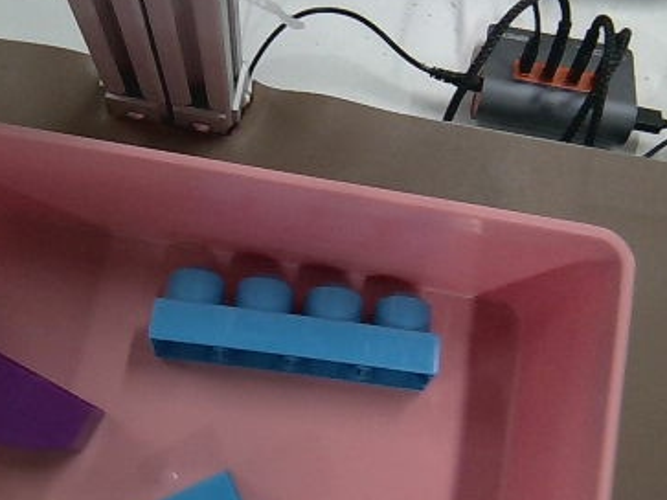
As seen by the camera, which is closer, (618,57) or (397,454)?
(397,454)

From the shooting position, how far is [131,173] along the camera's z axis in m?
0.334

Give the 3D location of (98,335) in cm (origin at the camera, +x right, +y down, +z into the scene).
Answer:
(-11.2, 4.1, 39.6)

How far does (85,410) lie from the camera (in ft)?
1.178

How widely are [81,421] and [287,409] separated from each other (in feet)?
0.309

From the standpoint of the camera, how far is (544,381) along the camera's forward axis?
369 millimetres

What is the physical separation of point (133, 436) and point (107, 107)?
16.0 cm

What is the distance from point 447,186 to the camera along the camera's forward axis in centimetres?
42.9

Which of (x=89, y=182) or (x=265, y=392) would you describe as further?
(x=265, y=392)

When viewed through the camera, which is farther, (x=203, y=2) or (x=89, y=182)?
(x=89, y=182)

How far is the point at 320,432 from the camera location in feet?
1.291

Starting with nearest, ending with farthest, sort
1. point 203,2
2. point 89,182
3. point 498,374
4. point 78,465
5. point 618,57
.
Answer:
point 203,2 < point 89,182 < point 78,465 < point 498,374 < point 618,57

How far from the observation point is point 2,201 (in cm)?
39.2

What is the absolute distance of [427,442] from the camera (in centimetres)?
39.6

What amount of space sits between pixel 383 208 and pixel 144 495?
0.173 meters

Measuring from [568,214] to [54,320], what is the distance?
25.6 centimetres

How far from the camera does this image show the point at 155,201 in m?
0.360

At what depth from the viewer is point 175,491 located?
1.254 ft

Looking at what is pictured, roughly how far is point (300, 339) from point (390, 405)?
0.059 metres

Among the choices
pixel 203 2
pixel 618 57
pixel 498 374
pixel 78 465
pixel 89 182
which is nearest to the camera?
pixel 203 2

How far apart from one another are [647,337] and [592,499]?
0.137 m

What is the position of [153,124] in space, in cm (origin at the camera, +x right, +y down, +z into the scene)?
(-9.1, -6.4, 42.3)

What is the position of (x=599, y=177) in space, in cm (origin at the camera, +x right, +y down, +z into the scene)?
(13.3, -3.6, 43.6)
